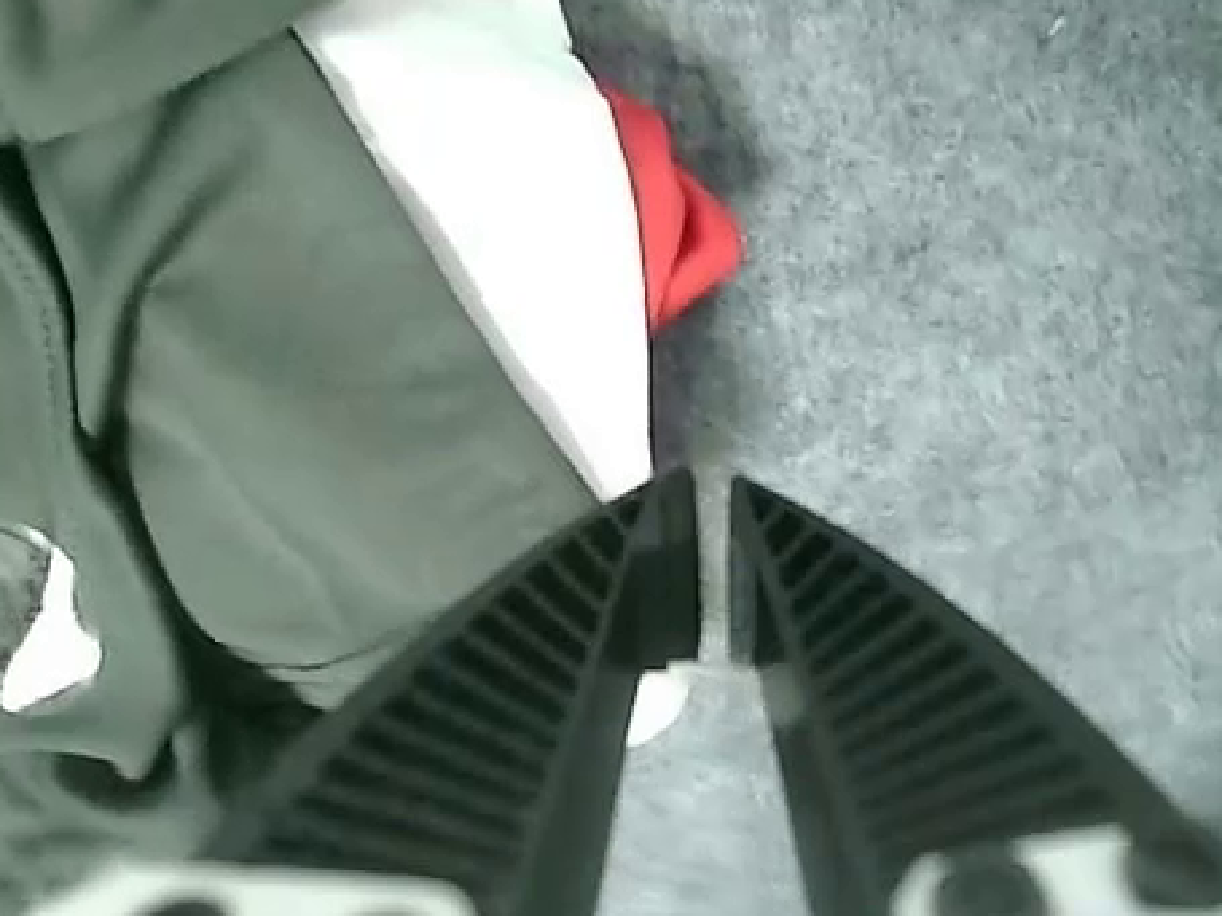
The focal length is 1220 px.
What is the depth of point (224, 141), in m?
0.167
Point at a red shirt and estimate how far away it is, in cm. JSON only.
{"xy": [680, 232], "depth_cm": 18.2}
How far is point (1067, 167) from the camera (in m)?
0.198
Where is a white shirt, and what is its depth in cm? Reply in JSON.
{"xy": [522, 221], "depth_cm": 17.2}
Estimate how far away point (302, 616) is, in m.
0.184
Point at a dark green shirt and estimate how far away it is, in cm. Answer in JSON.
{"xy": [264, 380], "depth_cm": 17.3}
